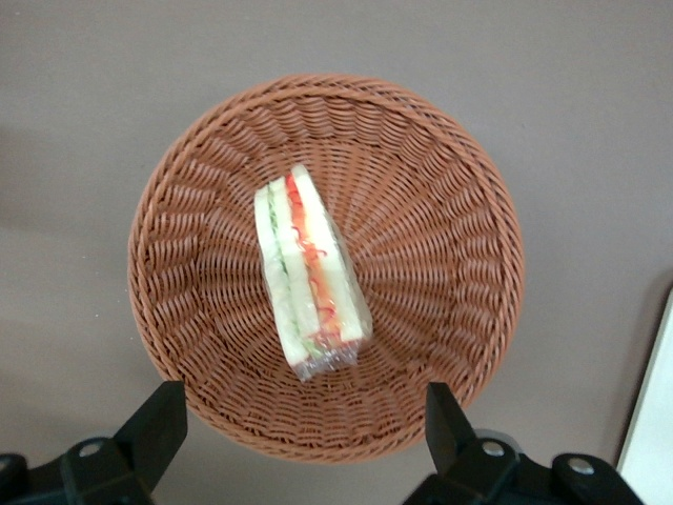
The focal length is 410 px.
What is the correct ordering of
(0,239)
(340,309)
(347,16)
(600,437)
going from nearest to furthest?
(340,309) → (347,16) → (0,239) → (600,437)

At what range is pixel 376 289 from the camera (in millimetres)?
339

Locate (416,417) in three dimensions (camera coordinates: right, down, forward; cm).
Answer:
(6.1, 12.4, 31.8)

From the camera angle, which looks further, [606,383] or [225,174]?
[606,383]

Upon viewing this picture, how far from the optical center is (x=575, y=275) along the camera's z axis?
1.161 ft

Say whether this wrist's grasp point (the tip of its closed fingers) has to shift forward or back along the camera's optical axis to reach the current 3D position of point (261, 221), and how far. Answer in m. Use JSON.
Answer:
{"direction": "forward", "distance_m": 0.127}

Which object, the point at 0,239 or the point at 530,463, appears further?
the point at 0,239

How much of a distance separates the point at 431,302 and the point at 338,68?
0.207m

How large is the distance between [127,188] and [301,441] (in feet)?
0.834

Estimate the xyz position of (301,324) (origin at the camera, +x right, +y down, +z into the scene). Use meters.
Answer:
(-0.022, 0.038, 0.234)

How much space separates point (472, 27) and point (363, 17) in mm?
88

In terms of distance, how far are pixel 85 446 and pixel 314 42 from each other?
12.56 inches

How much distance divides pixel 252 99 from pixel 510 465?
10.34 inches

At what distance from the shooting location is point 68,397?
0.371 meters

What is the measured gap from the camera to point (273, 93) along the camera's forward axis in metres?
0.280

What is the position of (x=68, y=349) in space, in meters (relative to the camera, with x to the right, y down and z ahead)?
(-0.244, 0.083, 0.365)

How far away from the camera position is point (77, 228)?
35.0cm

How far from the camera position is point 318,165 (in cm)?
32.9

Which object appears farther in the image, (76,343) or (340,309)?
(76,343)

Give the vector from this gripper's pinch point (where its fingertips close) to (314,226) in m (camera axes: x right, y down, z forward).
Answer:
(-0.004, -0.073, 0.107)

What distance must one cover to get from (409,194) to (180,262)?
194mm

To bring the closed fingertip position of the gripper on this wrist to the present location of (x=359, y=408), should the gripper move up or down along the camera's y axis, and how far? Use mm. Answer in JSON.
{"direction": "down", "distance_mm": 74}

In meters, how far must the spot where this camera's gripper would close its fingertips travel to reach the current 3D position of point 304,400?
0.201

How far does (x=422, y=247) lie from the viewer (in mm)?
334

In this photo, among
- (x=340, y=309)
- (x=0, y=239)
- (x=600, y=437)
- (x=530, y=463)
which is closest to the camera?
(x=530, y=463)

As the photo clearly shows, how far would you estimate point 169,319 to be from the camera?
32.0 cm

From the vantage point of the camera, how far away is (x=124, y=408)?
0.373m
